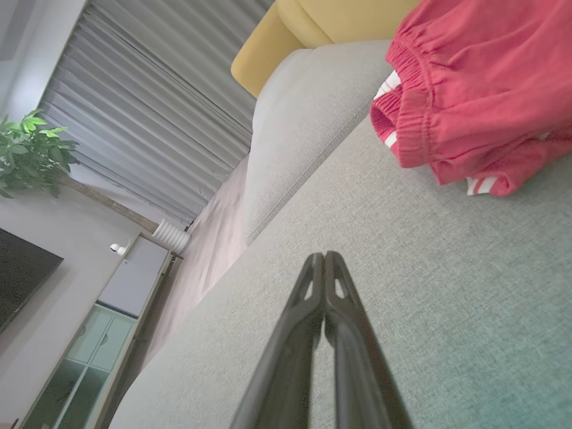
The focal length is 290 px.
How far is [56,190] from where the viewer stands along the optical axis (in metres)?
3.141

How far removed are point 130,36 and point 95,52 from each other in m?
0.401

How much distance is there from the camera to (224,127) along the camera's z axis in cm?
366.1

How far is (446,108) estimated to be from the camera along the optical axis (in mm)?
144

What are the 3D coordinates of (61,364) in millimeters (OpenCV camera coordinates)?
(-1371, 921, 1840)

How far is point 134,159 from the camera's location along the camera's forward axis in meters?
3.830

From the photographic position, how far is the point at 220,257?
2.053 m

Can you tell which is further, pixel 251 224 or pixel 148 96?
pixel 148 96

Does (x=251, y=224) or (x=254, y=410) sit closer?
(x=254, y=410)

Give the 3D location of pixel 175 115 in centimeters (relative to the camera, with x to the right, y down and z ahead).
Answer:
(-124.5, -112.2, 359.7)

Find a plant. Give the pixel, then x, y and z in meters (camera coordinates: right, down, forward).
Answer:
[25,155], at (-2.270, -0.514, 2.808)

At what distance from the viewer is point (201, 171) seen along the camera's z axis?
3920mm

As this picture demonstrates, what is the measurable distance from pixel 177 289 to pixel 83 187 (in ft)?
5.121

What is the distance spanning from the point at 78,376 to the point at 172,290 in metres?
0.942

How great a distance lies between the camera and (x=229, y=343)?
29.7cm

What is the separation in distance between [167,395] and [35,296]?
8.439ft

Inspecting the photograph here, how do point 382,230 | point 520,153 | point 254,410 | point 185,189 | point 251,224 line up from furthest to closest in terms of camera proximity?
1. point 185,189
2. point 251,224
3. point 382,230
4. point 520,153
5. point 254,410

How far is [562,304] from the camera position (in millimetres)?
101

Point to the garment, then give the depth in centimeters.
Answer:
(524, 90), 11.7 centimeters
